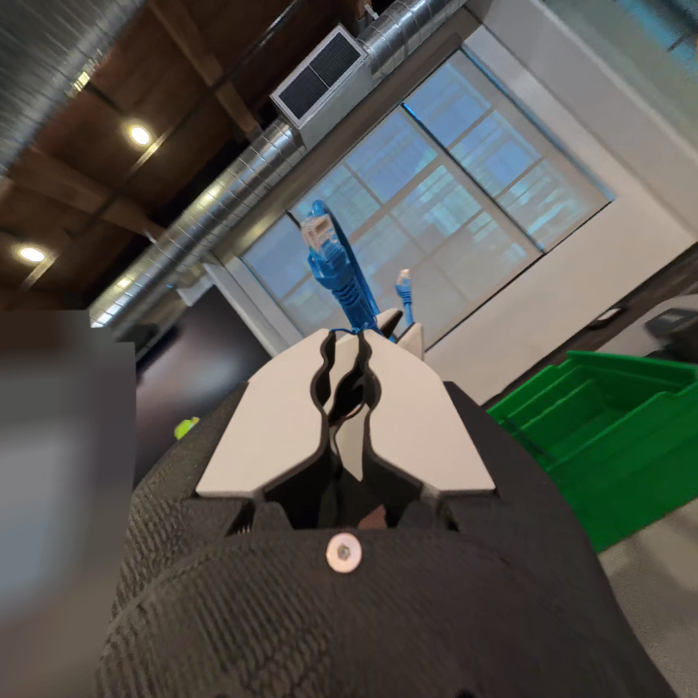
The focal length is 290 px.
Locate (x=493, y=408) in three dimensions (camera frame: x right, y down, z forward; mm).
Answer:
(239, 98, 482)

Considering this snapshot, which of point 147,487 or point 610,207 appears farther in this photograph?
point 610,207

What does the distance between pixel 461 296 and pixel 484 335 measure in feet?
1.404

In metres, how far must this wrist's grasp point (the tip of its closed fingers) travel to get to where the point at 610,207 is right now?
3.551

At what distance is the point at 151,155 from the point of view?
195.4 cm

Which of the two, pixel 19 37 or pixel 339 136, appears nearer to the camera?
pixel 19 37

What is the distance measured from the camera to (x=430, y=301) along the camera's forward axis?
2.884 m

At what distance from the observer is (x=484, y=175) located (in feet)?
9.202

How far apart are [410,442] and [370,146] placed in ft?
11.659

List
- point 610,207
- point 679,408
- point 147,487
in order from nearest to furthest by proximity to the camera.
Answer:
point 147,487
point 679,408
point 610,207

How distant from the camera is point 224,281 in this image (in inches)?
111.15

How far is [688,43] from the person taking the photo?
2.534 m

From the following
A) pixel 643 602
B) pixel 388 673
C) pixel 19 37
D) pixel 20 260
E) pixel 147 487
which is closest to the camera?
pixel 388 673

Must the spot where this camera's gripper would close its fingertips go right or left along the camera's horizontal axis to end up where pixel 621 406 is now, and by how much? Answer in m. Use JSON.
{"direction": "right", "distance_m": 0.392}

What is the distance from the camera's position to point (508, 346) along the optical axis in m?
2.707

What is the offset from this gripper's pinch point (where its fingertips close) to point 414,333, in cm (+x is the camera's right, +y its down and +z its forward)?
(3.7, -0.1, 1.2)

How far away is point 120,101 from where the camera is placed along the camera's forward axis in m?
1.997

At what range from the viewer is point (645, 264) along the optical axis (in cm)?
251.4

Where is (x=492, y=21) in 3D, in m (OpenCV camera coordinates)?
(1.277, -2.907, 2.600)

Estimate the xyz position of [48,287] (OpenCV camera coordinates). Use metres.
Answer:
(-2.752, -0.560, 2.679)

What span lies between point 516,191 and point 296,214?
2145 millimetres

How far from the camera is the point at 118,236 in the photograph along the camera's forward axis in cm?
272.7

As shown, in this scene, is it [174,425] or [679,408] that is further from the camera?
[174,425]

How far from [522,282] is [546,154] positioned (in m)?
1.213

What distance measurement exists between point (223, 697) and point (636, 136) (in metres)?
3.666

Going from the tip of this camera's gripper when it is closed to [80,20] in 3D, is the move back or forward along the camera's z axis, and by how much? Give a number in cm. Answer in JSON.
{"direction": "forward", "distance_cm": 98.5}

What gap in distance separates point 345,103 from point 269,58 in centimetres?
80.6
